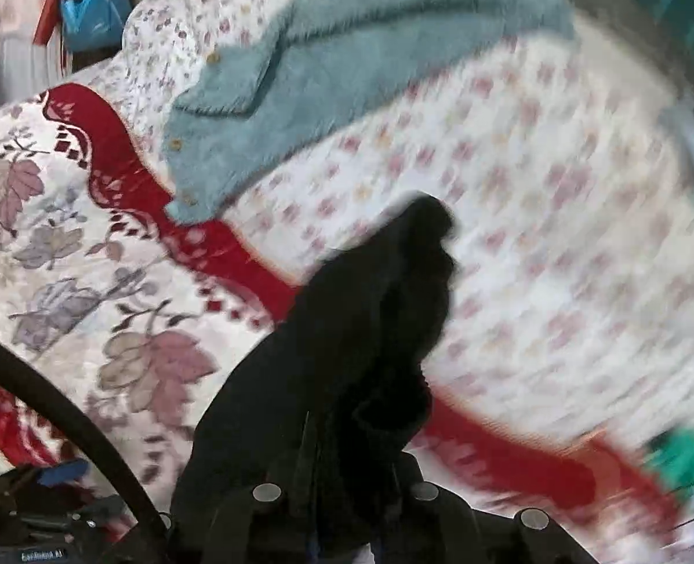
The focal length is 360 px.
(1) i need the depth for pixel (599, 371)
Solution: Its depth is about 452 millimetres.
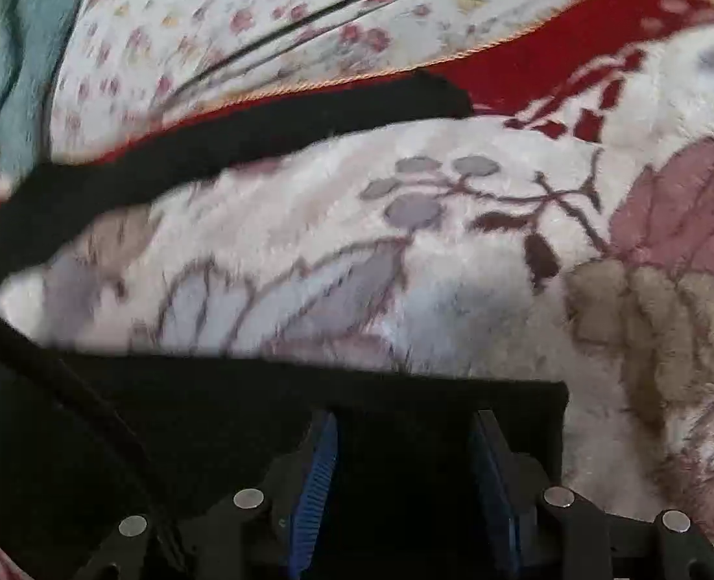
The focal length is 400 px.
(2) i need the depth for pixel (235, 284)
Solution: Its depth is about 176 millimetres.
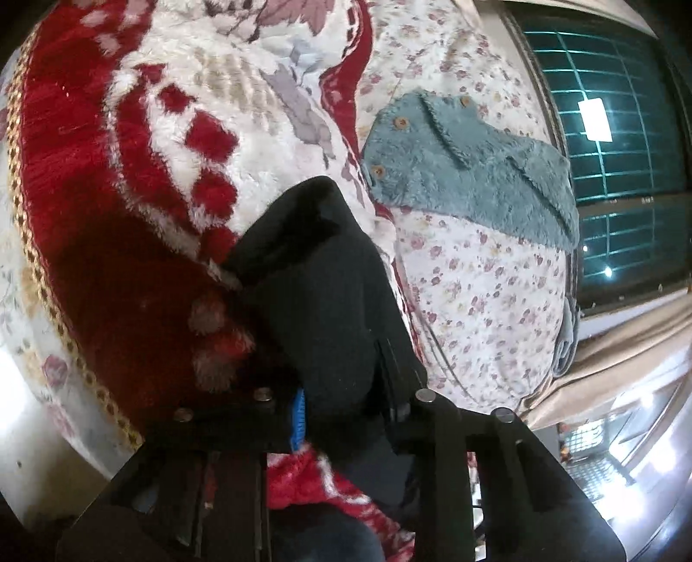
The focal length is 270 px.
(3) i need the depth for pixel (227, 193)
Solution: Its depth is about 116 millimetres.
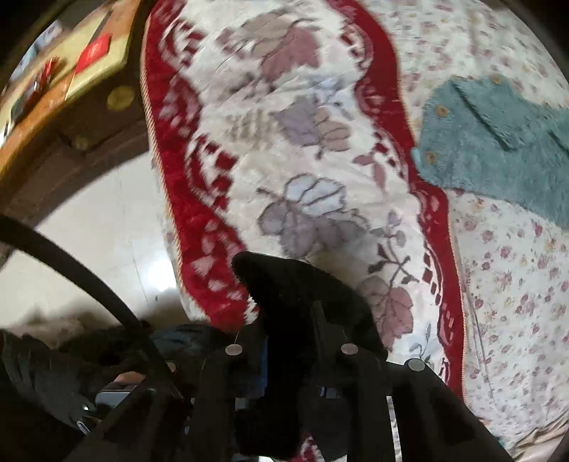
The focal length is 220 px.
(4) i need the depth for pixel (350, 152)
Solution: Its depth is about 312 millimetres.
